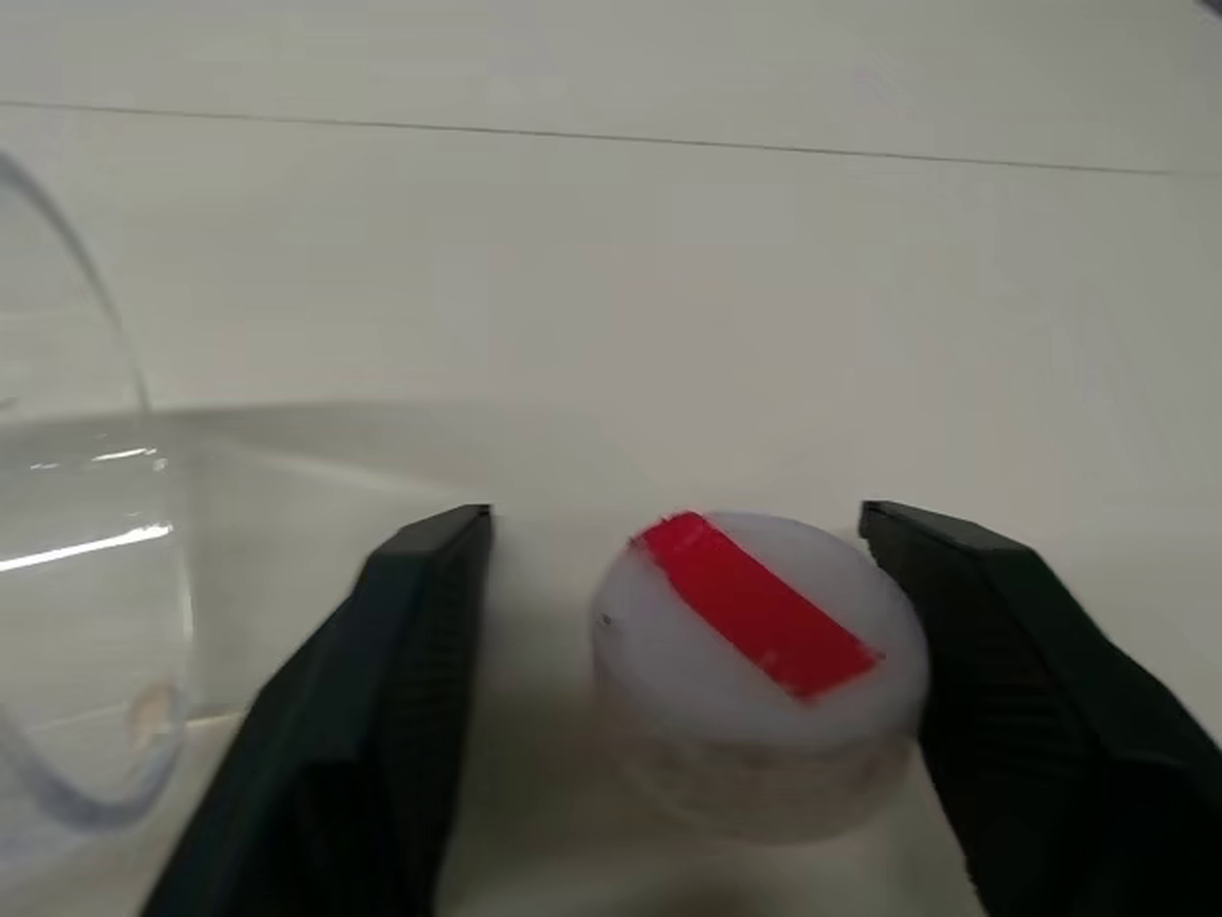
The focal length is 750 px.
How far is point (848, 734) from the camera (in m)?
0.070
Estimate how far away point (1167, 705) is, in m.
0.061
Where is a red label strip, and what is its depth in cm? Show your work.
Position in the image: (774, 625)
Edge pixels: (648, 529), (844, 681)
Span in the image = √((844 − 648)² + (681 − 529)²) = 248 px
True span ≈ 2.7 cm
Distance from the camera = focal length × true span / span in the image = 750 × 2.7 / 248 = 8.2 cm
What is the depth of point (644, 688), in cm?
7.4
